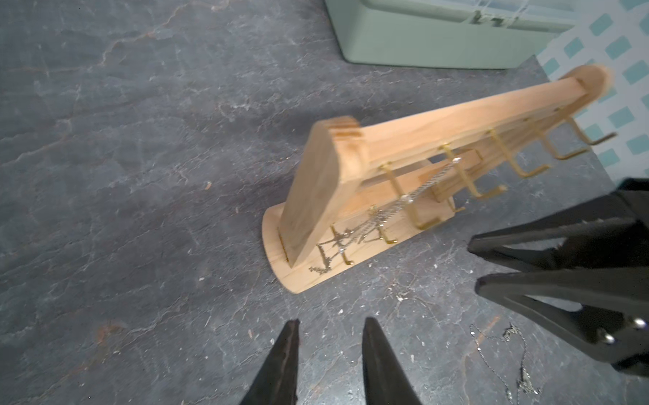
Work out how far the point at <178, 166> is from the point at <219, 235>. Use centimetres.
About 8.3 cm, straight-line.
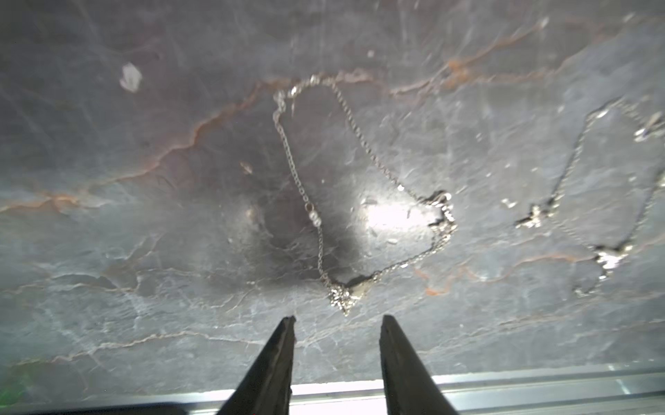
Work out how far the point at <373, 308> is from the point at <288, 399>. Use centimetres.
About 5.6 cm, straight-line.
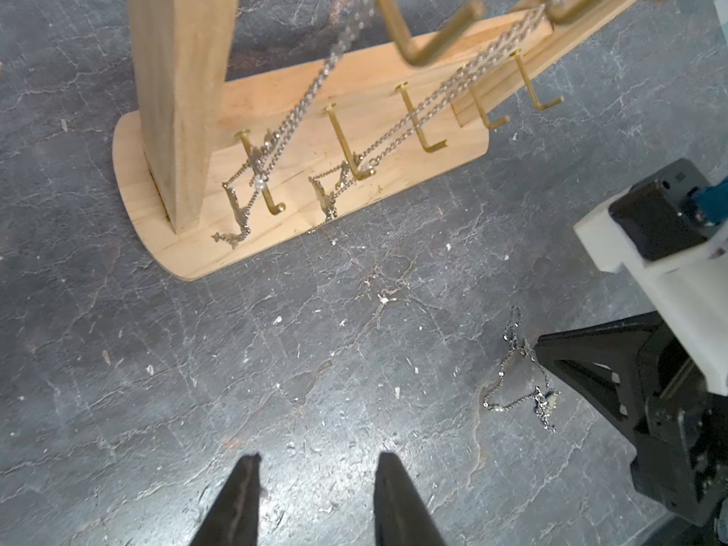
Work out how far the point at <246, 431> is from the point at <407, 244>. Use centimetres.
About 15.0 cm, straight-line.
